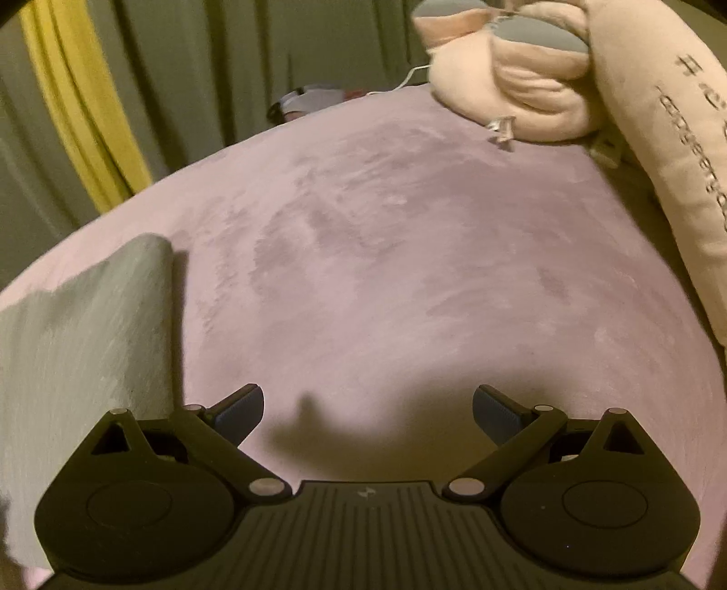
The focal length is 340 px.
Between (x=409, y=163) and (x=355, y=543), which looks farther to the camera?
(x=409, y=163)

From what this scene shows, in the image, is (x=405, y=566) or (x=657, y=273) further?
(x=657, y=273)

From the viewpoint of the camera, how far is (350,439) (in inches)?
7.19

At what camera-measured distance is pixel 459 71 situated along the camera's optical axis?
0.325m

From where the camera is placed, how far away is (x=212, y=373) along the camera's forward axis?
0.220m

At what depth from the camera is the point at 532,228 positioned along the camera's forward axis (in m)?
0.247

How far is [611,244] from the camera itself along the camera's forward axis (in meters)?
0.235

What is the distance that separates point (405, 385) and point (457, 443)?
4.6 cm

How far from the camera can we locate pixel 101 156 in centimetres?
71.4

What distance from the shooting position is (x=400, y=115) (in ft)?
1.291

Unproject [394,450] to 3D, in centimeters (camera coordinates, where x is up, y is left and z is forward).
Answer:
(-7.7, -1.2, 17.6)

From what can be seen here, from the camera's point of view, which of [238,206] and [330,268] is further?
[238,206]

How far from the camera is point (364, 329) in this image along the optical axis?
0.223 m

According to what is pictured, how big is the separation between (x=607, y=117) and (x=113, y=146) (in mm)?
1214

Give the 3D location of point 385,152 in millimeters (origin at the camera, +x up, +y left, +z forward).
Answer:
(172, -14, 341)

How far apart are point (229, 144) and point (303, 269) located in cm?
98.5

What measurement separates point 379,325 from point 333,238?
0.097 meters

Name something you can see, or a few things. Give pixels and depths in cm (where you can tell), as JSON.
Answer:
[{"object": "blanket", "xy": [410, 253], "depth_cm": 25.3}, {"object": "thin white cable", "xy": [400, 85]}, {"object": "pants", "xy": [86, 344]}, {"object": "pale pink plush toy", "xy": [512, 90], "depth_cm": 27.7}]
